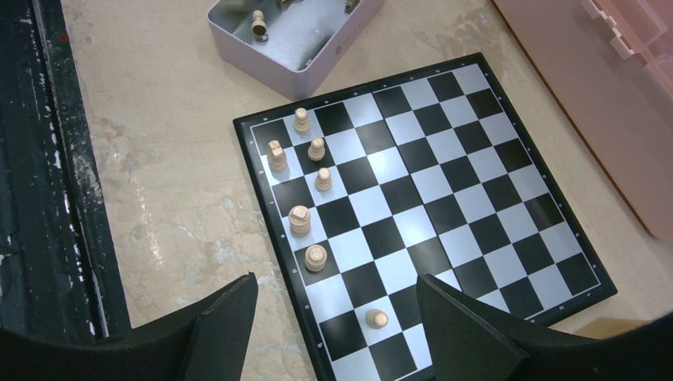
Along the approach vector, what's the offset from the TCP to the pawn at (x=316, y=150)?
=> The pawn at (x=316, y=150) lies ahead of the gripper tips, along the gripper axis, by 0.176 meters.
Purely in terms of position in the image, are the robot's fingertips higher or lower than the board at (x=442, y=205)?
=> In the image, the robot's fingertips appear lower than the board at (x=442, y=205).
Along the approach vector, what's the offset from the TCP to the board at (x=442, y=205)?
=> The board at (x=442, y=205) lies ahead of the gripper tips, along the gripper axis, by 0.149 meters.
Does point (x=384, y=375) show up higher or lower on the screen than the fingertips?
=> Point (x=384, y=375) is lower in the image.
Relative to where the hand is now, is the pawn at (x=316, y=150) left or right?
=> From the hand's current position, the pawn at (x=316, y=150) is to the left.
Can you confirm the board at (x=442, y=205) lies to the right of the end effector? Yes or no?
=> yes
